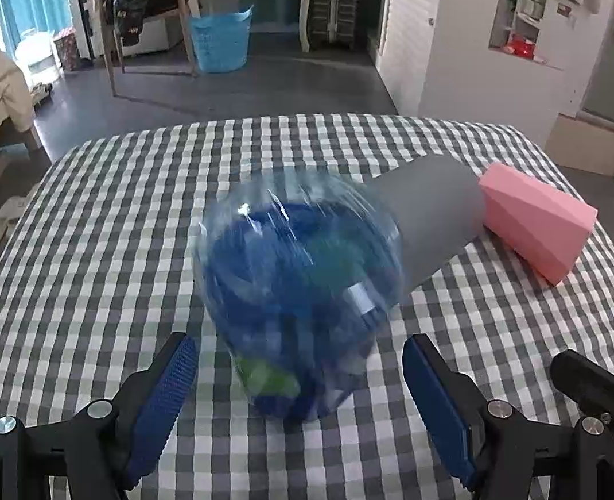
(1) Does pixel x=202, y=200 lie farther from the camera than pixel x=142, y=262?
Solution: Yes.
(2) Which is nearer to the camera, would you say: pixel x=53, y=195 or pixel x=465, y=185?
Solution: Pixel x=465, y=185.
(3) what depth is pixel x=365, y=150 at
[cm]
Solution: 33.0 cm.
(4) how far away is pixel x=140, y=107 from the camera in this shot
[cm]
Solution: 149.1 cm.
